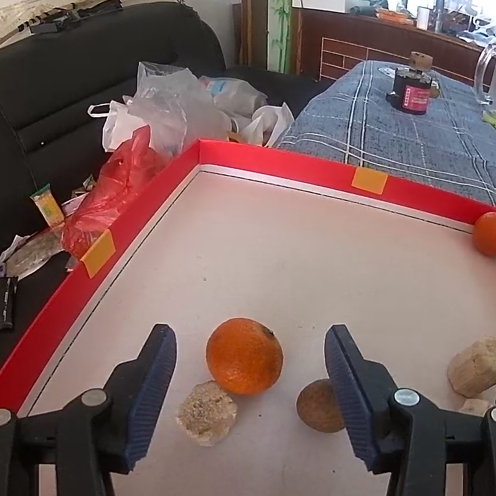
- Image-space vertical direction needed to move the red tray @ (282, 157) onto the orange @ (244, 363): up or down?
- Down
- Is the 60 mm opening of the gripper too small for the orange @ (244, 363)?
- Nope
- relative to the camera, is the orange @ (244, 363) farther or closer than the red tray @ (282, 157)?
- Closer
